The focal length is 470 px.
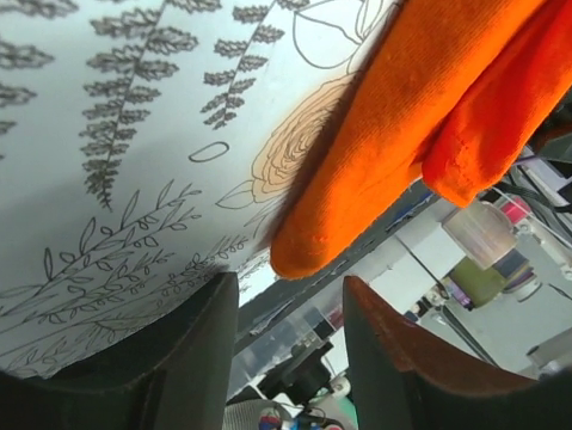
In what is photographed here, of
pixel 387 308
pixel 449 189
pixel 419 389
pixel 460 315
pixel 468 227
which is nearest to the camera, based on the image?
pixel 419 389

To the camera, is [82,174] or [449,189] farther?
[449,189]

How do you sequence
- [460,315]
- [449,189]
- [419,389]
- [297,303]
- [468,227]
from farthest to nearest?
1. [460,315]
2. [468,227]
3. [297,303]
4. [449,189]
5. [419,389]

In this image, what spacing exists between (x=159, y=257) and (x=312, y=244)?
1.96 inches

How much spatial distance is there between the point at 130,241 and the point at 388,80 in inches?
2.40

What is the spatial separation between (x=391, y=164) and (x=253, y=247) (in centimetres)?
5.1

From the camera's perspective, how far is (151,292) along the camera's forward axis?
0.117 m

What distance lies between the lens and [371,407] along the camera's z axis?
0.086 m

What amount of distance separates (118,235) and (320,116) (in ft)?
0.165

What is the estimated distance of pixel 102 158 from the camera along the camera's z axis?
0.065m

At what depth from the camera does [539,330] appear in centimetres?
286.8

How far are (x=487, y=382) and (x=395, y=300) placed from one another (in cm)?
283.3

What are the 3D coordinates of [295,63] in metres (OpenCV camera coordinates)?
(0.002, -0.026, 0.080)

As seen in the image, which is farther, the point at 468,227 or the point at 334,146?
the point at 468,227

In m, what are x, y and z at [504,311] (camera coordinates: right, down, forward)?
(1.395, 0.613, 2.942)

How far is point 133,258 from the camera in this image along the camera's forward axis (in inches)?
3.76

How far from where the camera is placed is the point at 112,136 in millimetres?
63

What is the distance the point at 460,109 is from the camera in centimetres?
16.3

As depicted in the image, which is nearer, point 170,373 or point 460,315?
point 170,373

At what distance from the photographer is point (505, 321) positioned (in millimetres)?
2923

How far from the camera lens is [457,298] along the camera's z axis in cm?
298.6

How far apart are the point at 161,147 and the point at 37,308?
0.040 meters

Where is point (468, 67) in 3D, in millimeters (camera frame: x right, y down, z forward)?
(37, -30, 94)
